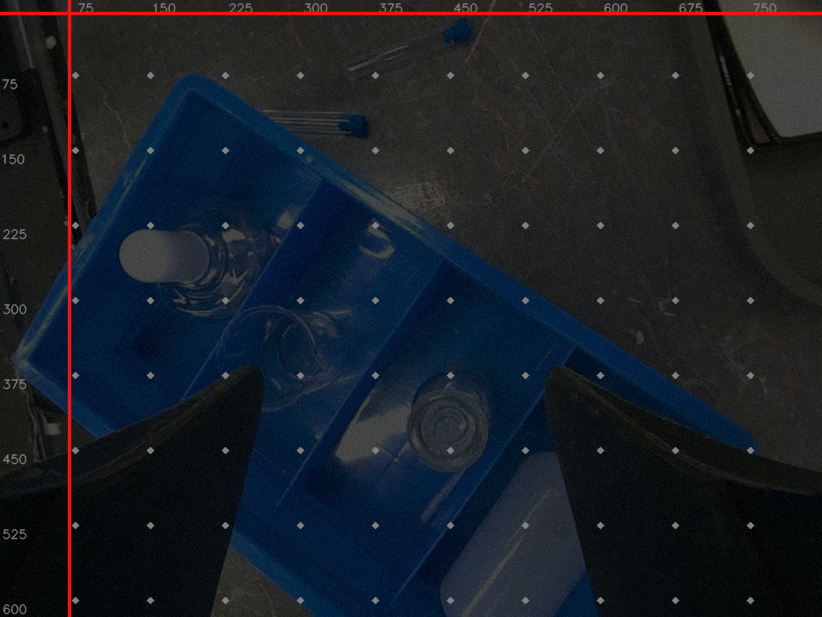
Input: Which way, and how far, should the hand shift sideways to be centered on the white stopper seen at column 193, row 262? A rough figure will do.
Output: 114 mm to the left
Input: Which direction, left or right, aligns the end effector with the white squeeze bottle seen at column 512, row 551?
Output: Right
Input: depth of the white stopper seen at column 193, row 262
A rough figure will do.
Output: Approx. 271 mm
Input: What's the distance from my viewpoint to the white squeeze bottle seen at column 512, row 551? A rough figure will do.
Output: Approx. 267 mm
